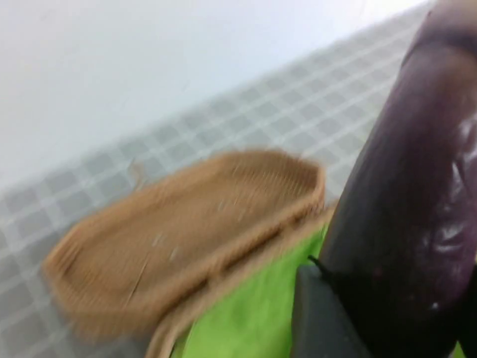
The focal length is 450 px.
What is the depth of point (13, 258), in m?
0.481
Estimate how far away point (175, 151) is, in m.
0.588
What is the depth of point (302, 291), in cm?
10.4
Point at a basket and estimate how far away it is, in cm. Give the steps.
Location: (158, 245)
Edge pixels: (62, 309), (303, 160)
Apparent size = sqrt((303 - 62)^2 + (309 - 160)^2) = 283 px
True size: about 29.0 cm
Distance from the camera = focal length * true size / apparent size = 450 * 29.0 / 283 = 46.1 cm
